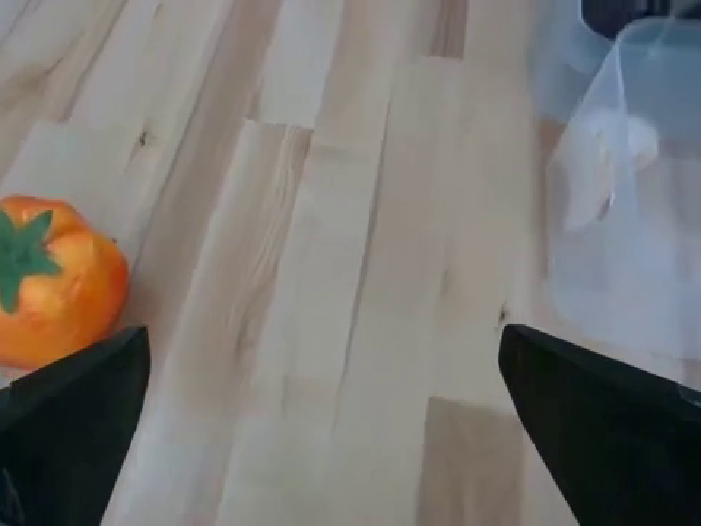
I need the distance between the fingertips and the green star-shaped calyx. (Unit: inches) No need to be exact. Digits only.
6
